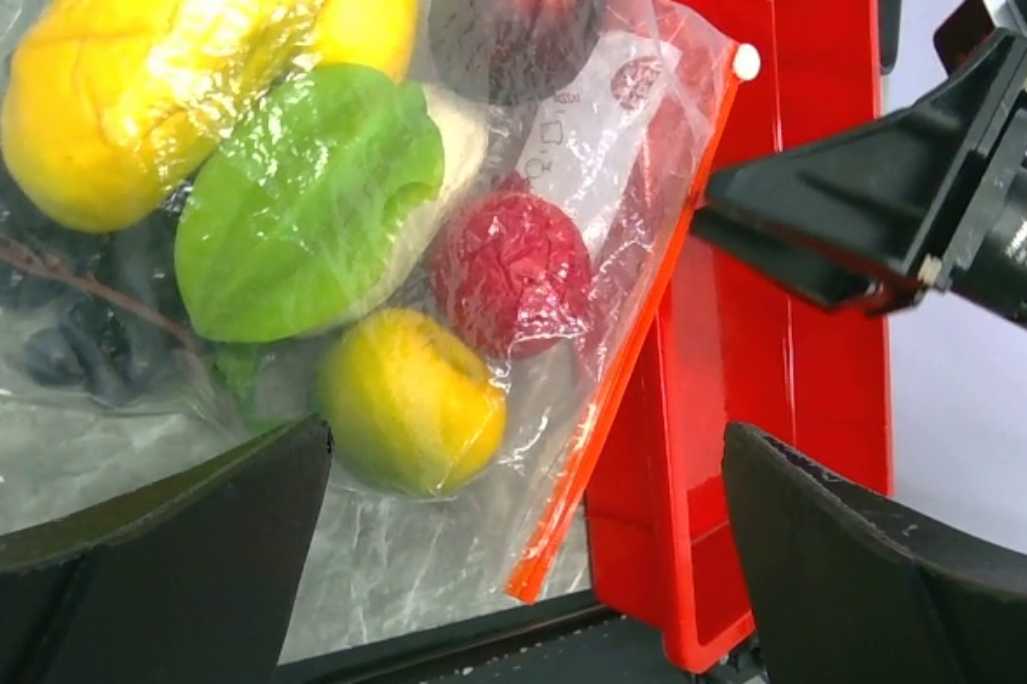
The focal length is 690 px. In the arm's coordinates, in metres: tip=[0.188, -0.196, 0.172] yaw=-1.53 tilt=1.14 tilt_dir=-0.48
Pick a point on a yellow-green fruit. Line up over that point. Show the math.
Yellow-green fruit: pixel (412, 405)
Where the gripper would land: (229, 403)
Gap right in the image ≈ 0.017 m
Gap up in the image ≈ 0.002 m
Image right, in the arm's axes = (cos(yaw), sin(yaw)) = (cos(-1.53), sin(-1.53)) = (0.041, -0.999)
Image up, in the arm's axes = (-sin(yaw), cos(yaw)) = (0.999, 0.041)
Move = gap right × image right + gap up × image up = 0.017 × (0.041, -0.999) + 0.002 × (0.999, 0.041) = (0.003, -0.017) m
Goal = tip + move = (0.188, -0.196) + (0.003, -0.017) = (0.191, -0.213) m
Distance to move = √(0.003² + (-0.017)²) = 0.017 m
Lined up already (within 0.02 m)? 0.017 < 0.02, so yes
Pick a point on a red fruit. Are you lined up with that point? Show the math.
Red fruit: pixel (510, 260)
Where the gripper would land: (229, 403)
Gap right in the image ≈ 0.042 m
Gap up in the image ≈ 0.048 m
Image right, in the arm's axes = (cos(yaw), sin(yaw)) = (cos(-1.53), sin(-1.53)) = (0.041, -0.999)
Image up, in the arm's axes = (-sin(yaw), cos(yaw)) = (0.999, 0.041)
Move = gap right × image right + gap up × image up = 0.042 × (0.041, -0.999) + 0.048 × (0.999, 0.041) = (0.050, -0.040) m
Goal = tip + move = (0.188, -0.196) + (0.050, -0.040) = (0.238, -0.236) m
Distance to move = √(0.050² + (-0.040)²) = 0.064 m
Lined up (within 0.02 m)? 0.064 ≥ 0.02, so no
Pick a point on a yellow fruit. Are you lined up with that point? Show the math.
Yellow fruit: pixel (173, 27)
Where the gripper would land: (229, 403)
Gap right in the image ≈ -0.052 m
Gap up in the image ≈ 0.094 m
Image right, in the arm's axes = (cos(yaw), sin(yaw)) = (cos(-1.53), sin(-1.53)) = (0.041, -0.999)
Image up, in the arm's axes = (-sin(yaw), cos(yaw)) = (0.999, 0.041)
Move = gap right × image right + gap up × image up = -0.052 × (0.041, -0.999) + 0.094 × (0.999, 0.041) = (0.092, 0.056) m
Goal = tip + move = (0.188, -0.196) + (0.092, 0.056) = (0.280, -0.140) m
Distance to move = √(0.092² + 0.056²) = 0.108 m
Lined up (within 0.02 m)? 0.108 ≥ 0.02, so no
